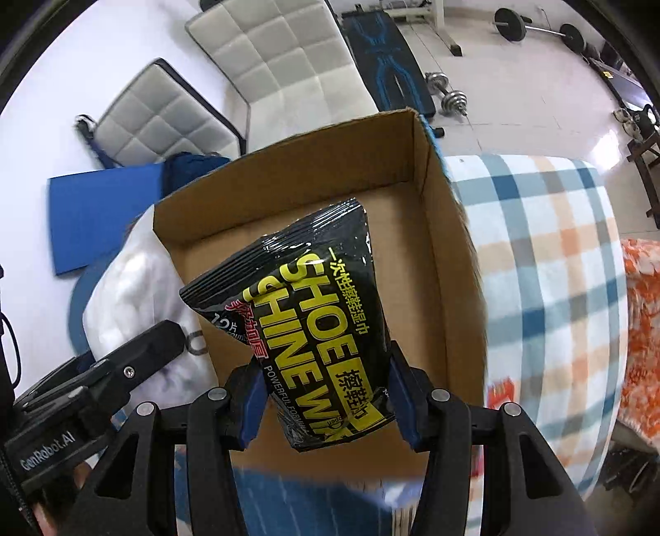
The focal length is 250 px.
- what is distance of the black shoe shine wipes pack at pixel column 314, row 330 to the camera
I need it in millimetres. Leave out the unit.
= 92
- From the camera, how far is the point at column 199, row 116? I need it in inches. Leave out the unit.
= 29.1
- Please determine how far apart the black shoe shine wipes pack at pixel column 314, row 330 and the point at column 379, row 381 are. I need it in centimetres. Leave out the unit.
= 3.6
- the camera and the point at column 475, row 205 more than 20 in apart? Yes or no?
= no
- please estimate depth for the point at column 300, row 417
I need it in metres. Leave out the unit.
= 0.102
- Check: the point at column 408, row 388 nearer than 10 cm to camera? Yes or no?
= yes
